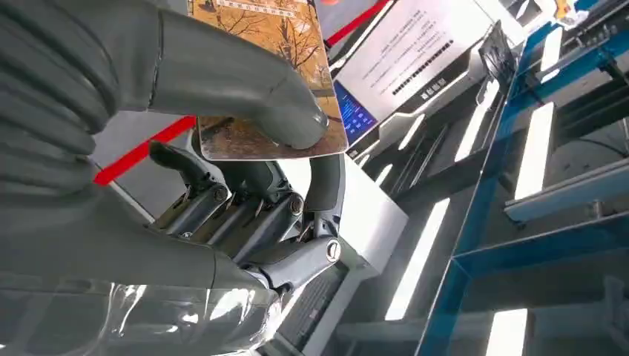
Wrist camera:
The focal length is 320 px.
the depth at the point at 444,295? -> 7.2 feet.
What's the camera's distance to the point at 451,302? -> It's about 7.1 feet away.
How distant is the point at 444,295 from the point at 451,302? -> Straight line: 0.2 feet.
